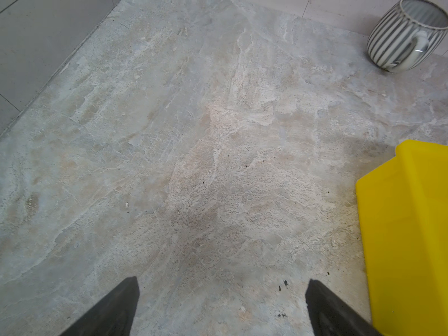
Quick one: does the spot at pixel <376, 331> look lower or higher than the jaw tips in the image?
lower

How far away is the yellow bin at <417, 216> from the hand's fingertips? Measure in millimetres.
190mm

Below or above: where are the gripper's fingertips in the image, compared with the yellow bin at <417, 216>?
below

